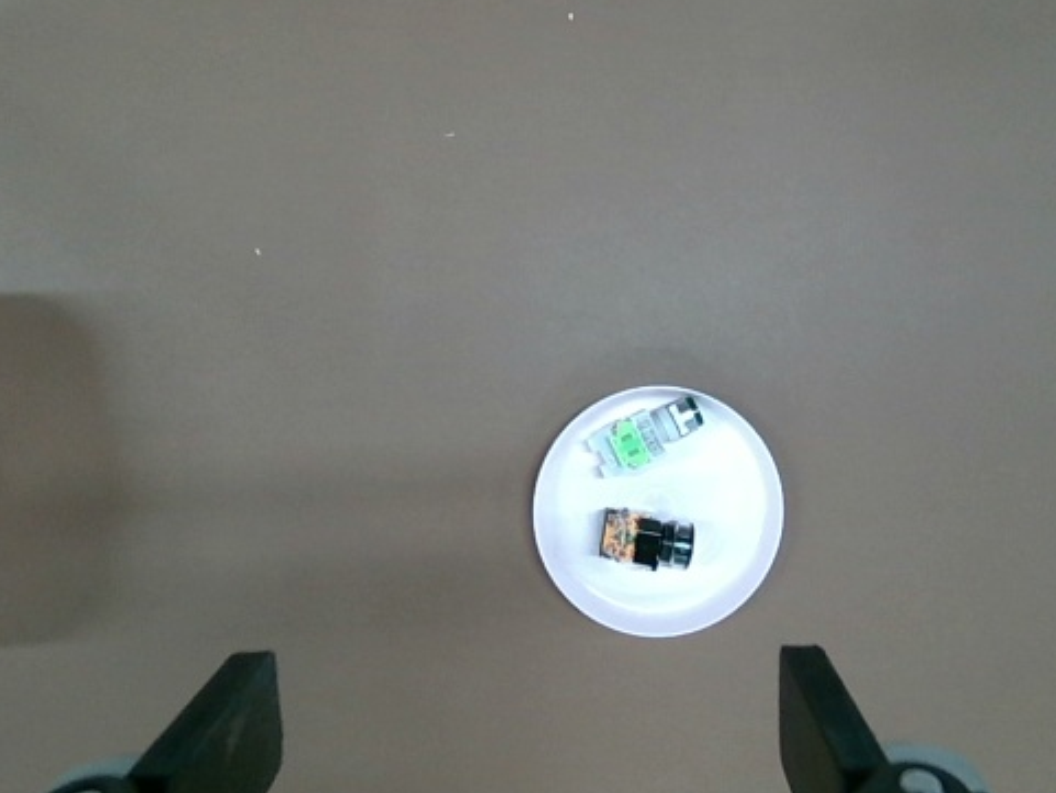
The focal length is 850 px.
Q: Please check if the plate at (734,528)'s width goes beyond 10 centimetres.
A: Yes.
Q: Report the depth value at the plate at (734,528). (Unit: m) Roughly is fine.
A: 0.64
